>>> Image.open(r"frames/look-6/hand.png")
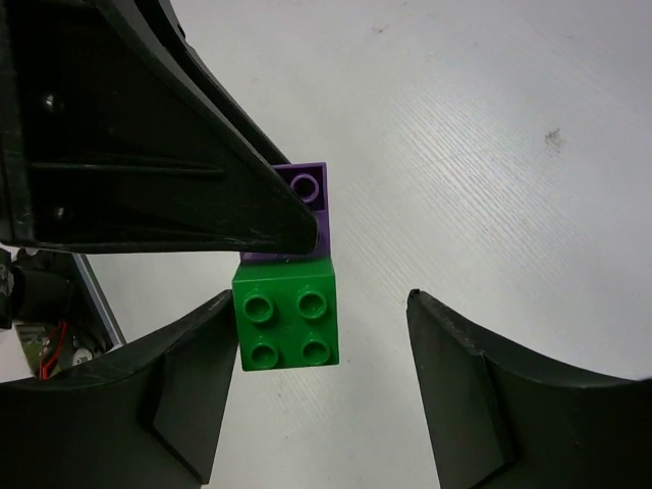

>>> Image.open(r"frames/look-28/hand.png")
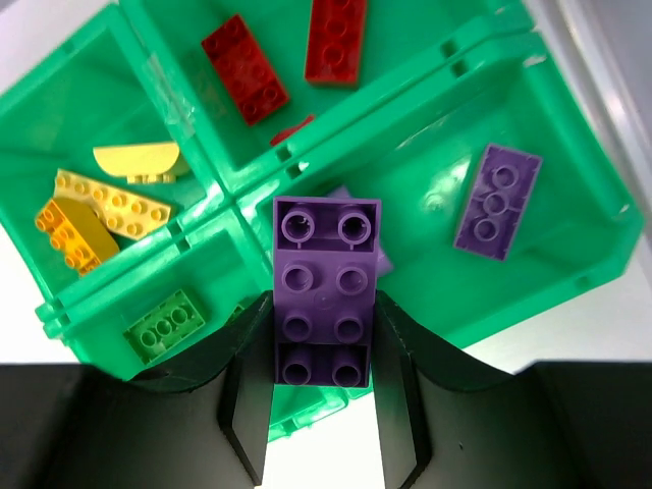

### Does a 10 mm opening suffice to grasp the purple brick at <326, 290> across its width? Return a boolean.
False

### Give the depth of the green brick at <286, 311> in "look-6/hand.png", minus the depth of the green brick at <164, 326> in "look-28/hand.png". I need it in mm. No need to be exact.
-171 mm

